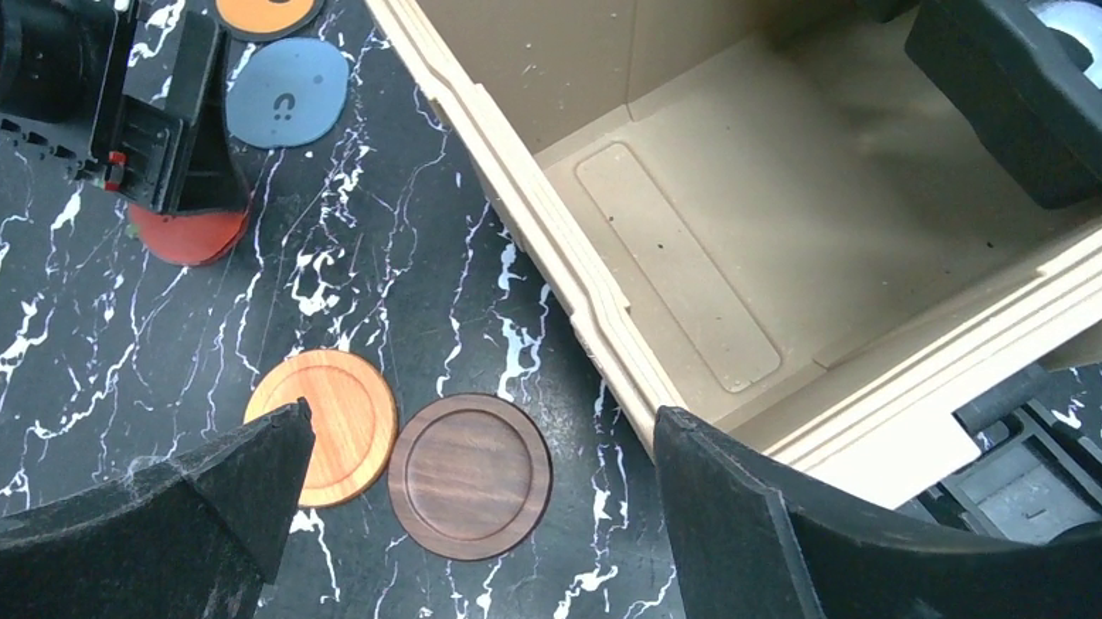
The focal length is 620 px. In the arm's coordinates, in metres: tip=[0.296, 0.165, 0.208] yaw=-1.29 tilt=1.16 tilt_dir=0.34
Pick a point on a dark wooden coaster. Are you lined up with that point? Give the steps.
Dark wooden coaster: pixel (469, 468)
Where the gripper would land, going straight down: (539, 476)
Offset right in the image ≈ -0.038 m
Offset up in the image ≈ 0.005 m
Image right, in the arm's axes = (cos(yaw), sin(yaw)) = (cos(-1.29), sin(-1.29)) = (0.277, -0.961)
Image up, in the arm's axes = (-sin(yaw), cos(yaw)) = (0.961, 0.277)
Move = offset right * image right + offset up * image up = -0.038 * (0.277, -0.961) + 0.005 * (0.961, 0.277) = (-0.006, 0.038) m
New position = tip + move = (0.296, 0.165) + (-0.006, 0.038) = (0.290, 0.203) m
Distance to move = sqrt((-0.006)^2 + 0.038^2) = 0.038 m
Lined up (within 0.02 m)? 0.038 >= 0.02, so no
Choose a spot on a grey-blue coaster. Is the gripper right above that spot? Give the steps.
Grey-blue coaster: pixel (285, 102)
Where the gripper would land, going straight down: (539, 476)
Offset right in the image ≈ -0.164 m
Offset up in the image ≈ 0.248 m
Image right, in the arm's axes = (cos(yaw), sin(yaw)) = (cos(-1.29), sin(-1.29)) = (0.277, -0.961)
Image up, in the arm's axes = (-sin(yaw), cos(yaw)) = (0.961, 0.277)
Move = offset right * image right + offset up * image up = -0.164 * (0.277, -0.961) + 0.248 * (0.961, 0.277) = (0.193, 0.226) m
New position = tip + move = (0.296, 0.165) + (0.193, 0.226) = (0.489, 0.391) m
Distance to move = sqrt(0.193^2 + 0.226^2) = 0.297 m
Lined up (within 0.02 m)? 0.297 >= 0.02, so no
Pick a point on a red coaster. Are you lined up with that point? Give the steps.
Red coaster: pixel (189, 241)
Where the gripper would land, going straight down: (539, 476)
Offset right in the image ≈ -0.220 m
Offset up in the image ≈ 0.151 m
Image right, in the arm's axes = (cos(yaw), sin(yaw)) = (cos(-1.29), sin(-1.29)) = (0.277, -0.961)
Image up, in the arm's axes = (-sin(yaw), cos(yaw)) = (0.961, 0.277)
Move = offset right * image right + offset up * image up = -0.220 * (0.277, -0.961) + 0.151 * (0.961, 0.277) = (0.084, 0.253) m
New position = tip + move = (0.296, 0.165) + (0.084, 0.253) = (0.380, 0.418) m
Distance to move = sqrt(0.084^2 + 0.253^2) = 0.267 m
Lined up (within 0.02 m)? 0.267 >= 0.02, so no
